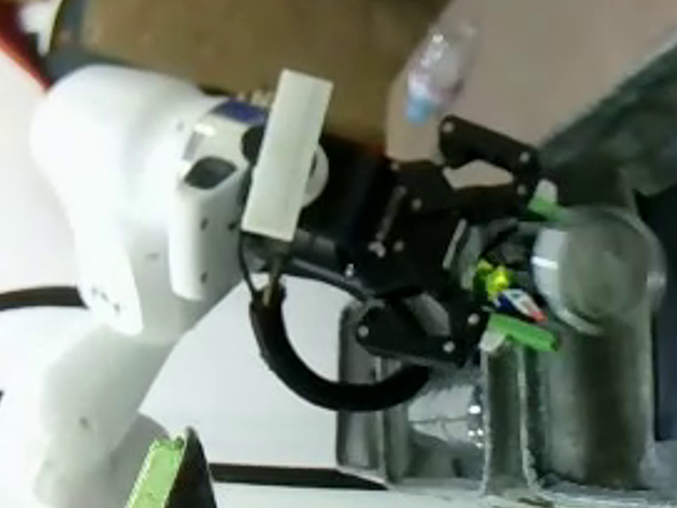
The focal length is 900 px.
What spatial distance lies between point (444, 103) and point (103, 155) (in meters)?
0.65

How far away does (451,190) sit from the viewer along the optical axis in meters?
0.48

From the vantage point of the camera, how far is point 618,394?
1.846ft

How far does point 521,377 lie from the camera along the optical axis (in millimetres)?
572

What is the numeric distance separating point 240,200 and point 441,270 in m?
0.11

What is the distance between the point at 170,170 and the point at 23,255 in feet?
4.00

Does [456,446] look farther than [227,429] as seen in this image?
No

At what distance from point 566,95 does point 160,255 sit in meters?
0.39

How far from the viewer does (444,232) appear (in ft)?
1.58

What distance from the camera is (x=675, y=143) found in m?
0.52

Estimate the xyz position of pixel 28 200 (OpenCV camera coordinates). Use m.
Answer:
(-0.581, -0.093, 1.626)

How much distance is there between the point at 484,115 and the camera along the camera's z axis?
93.9 cm

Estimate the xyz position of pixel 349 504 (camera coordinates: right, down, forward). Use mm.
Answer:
(15, 454, 1602)

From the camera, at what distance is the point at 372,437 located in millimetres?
1176

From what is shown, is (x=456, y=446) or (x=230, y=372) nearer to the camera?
(x=456, y=446)

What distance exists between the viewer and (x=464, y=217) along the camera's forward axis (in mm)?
486

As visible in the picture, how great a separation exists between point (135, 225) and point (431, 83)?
647mm

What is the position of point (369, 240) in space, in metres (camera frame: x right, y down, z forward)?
(0.016, -0.007, 0.479)

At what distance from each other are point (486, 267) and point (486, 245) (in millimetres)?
19

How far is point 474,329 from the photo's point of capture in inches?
18.54
